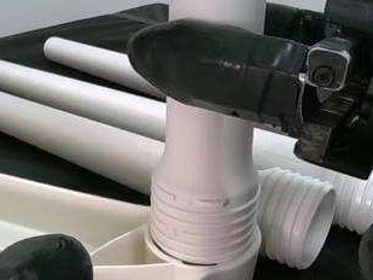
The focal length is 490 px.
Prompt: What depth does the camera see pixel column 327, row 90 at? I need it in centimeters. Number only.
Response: 14.6

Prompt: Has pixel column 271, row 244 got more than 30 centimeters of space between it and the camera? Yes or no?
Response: no

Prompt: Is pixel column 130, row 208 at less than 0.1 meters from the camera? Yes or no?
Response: no

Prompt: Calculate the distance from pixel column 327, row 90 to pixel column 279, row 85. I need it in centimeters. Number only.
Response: 1.4

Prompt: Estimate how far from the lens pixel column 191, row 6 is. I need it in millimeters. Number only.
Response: 170

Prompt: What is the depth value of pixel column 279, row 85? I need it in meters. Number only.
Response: 0.149

